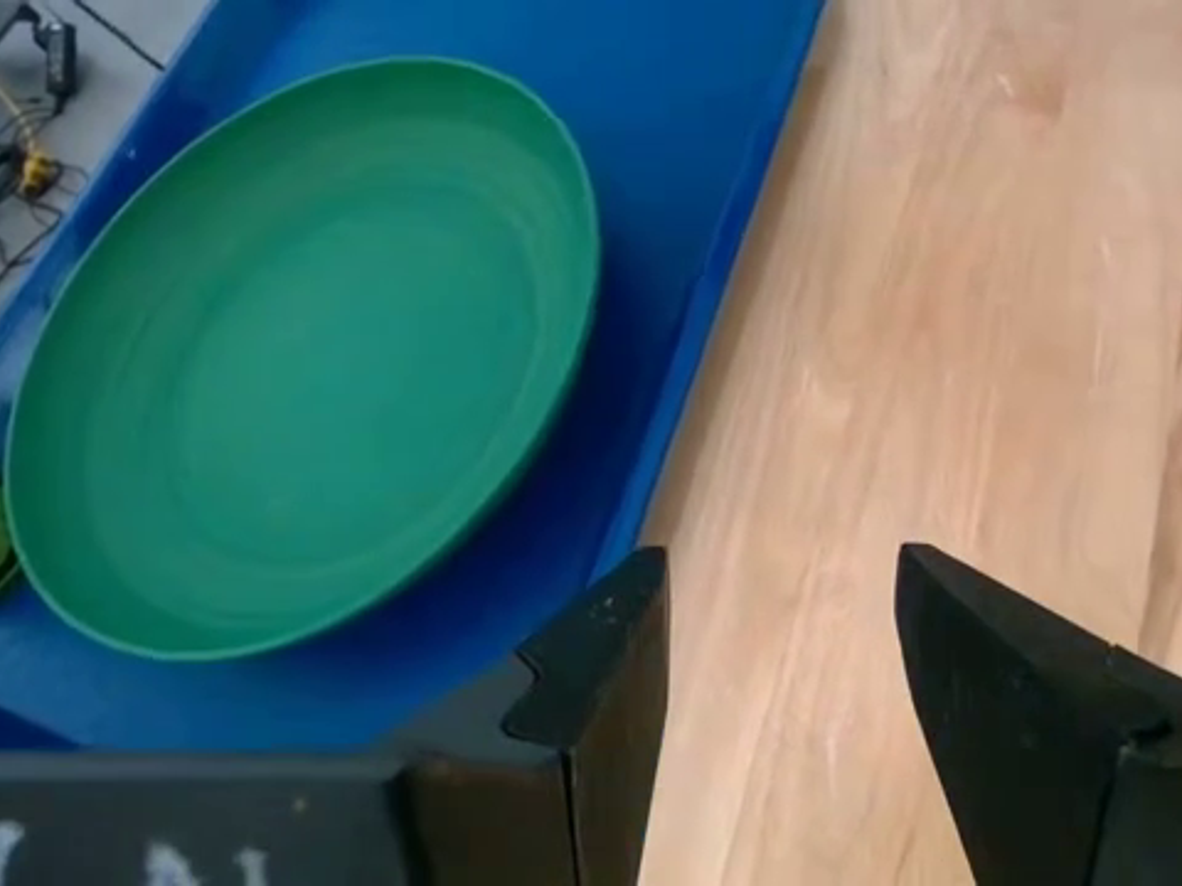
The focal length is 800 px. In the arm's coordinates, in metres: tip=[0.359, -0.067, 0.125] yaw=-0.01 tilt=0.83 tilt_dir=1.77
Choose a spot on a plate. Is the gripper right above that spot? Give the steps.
Plate: pixel (296, 382)
Going straight down, the gripper lands at: (854, 721)
Error right in the image ≈ -0.218 m
Error up in the image ≈ 0.141 m
Image right, in the arm's axes = (cos(yaw), sin(yaw)) = (cos(-0.01), sin(-0.01)) = (1.000, -0.010)
Image up, in the arm's axes = (-sin(yaw), cos(yaw)) = (0.010, 1.000)
Move = error right × image right + error up × image up = -0.218 × (1.000, -0.010) + 0.141 × (0.010, 1.000) = (-0.217, 0.143) m
New position = tip + move = (0.359, -0.067) + (-0.217, 0.143) = (0.142, 0.076) m
Distance to move = √((-0.217)² + 0.143²) = 0.260 m
Lined up (within 0.02 m)? 0.260 ≥ 0.02, so no
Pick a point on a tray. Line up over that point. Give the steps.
Tray: pixel (663, 75)
Going straight down, the gripper lands at: (854, 721)
Error right in the image ≈ -0.062 m
Error up in the image ≈ 0.277 m
Image right, in the arm's axes = (cos(yaw), sin(yaw)) = (cos(-0.01), sin(-0.01)) = (1.000, -0.010)
Image up, in the arm's axes = (-sin(yaw), cos(yaw)) = (0.010, 1.000)
Move = error right × image right + error up × image up = -0.062 × (1.000, -0.010) + 0.277 × (0.010, 1.000) = (-0.059, 0.278) m
New position = tip + move = (0.359, -0.067) + (-0.059, 0.278) = (0.300, 0.211) m
Distance to move = √((-0.059)² + 0.278²) = 0.284 m
Lined up before moving (within 0.02 m)? 0.284 ≥ 0.02, so no
